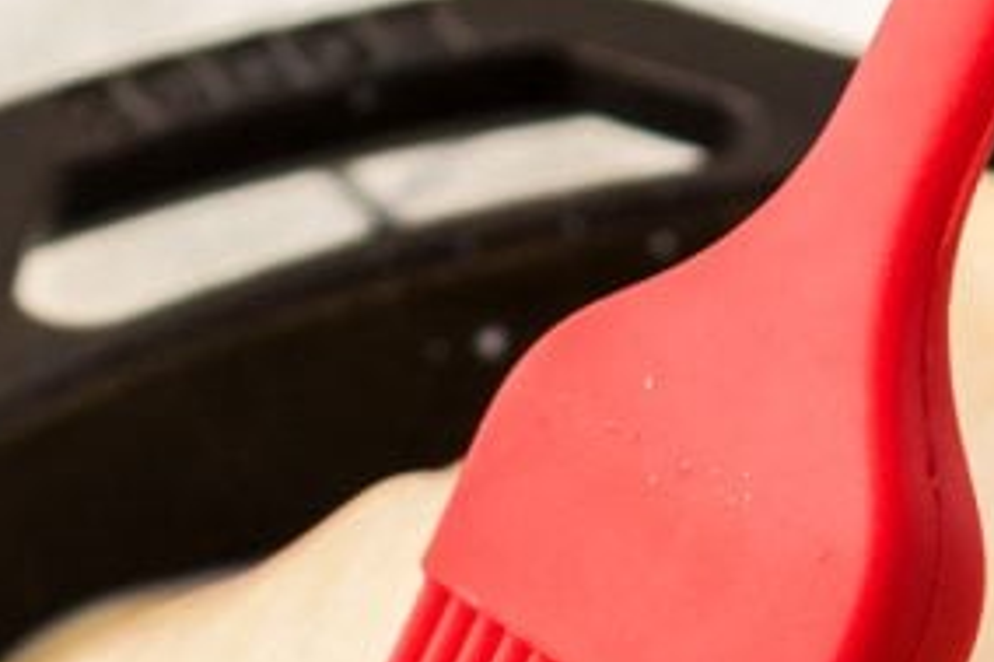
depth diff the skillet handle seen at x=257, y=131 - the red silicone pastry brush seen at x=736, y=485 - 20 cm
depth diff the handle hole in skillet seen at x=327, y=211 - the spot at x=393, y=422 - 12 cm
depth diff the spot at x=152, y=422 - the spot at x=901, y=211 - 18 cm
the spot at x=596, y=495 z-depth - 54 cm
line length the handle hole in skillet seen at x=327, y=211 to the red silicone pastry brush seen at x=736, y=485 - 32 cm
